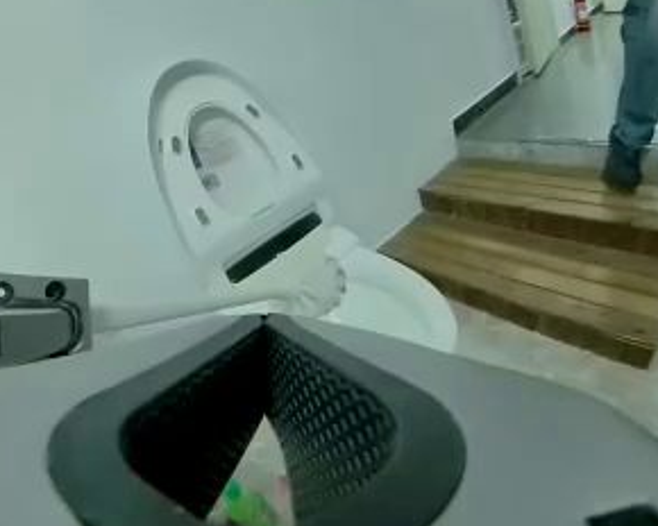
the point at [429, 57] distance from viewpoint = 53.6 inches
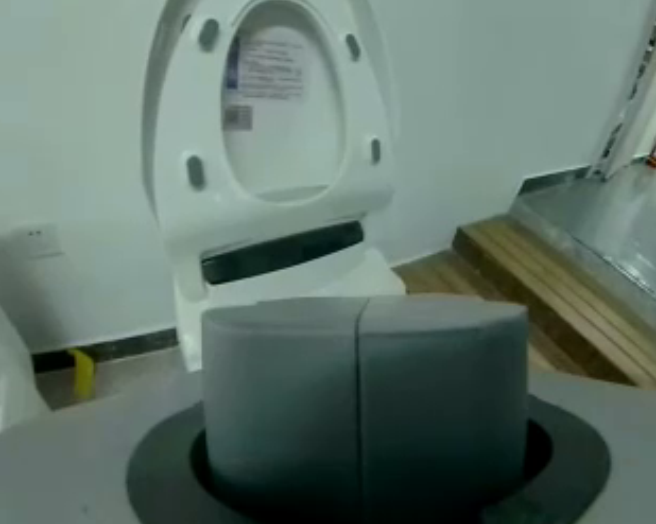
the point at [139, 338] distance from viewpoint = 33.5 inches
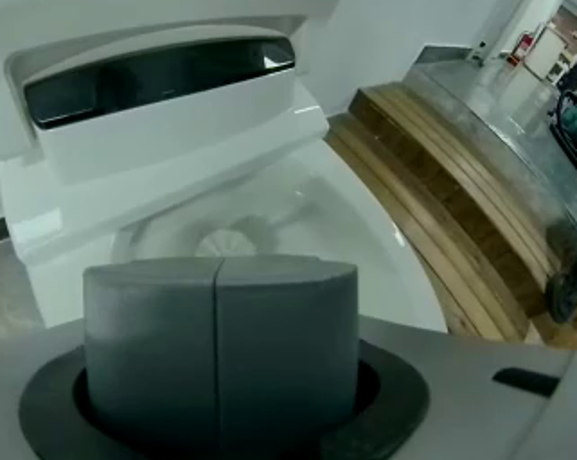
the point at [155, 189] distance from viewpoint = 9.2 inches
